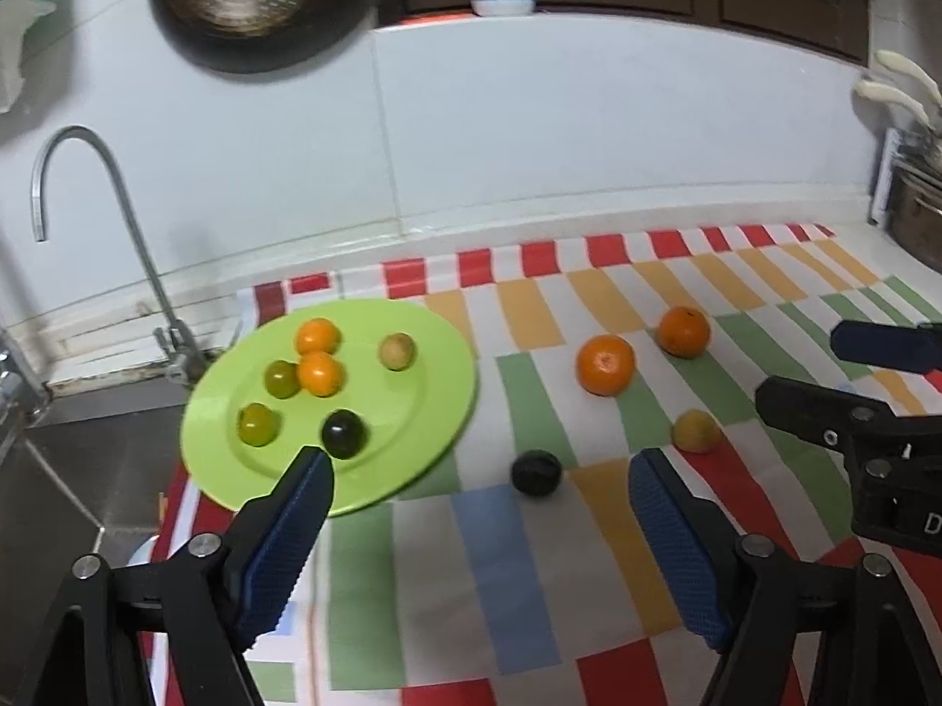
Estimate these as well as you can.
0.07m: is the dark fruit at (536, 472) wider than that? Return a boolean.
false
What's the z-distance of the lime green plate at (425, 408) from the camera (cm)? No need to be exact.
around 29cm
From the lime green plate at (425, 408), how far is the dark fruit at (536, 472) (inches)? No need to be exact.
around 4in
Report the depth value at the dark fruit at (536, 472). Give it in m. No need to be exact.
around 0.23m
